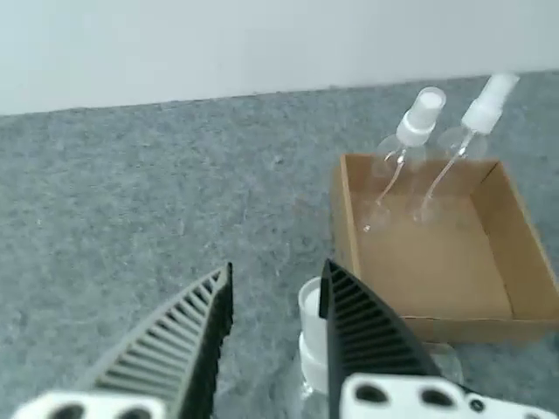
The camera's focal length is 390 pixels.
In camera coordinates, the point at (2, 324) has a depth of 28.5 centimetres.
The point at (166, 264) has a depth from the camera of 32.1 centimetres.
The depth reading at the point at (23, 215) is 34.8 centimetres.
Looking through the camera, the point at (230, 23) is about 42.9 centimetres away.
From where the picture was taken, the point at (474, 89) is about 51.6 centimetres away.
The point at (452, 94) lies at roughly 50.9 centimetres from the camera.
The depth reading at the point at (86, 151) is 41.0 centimetres.
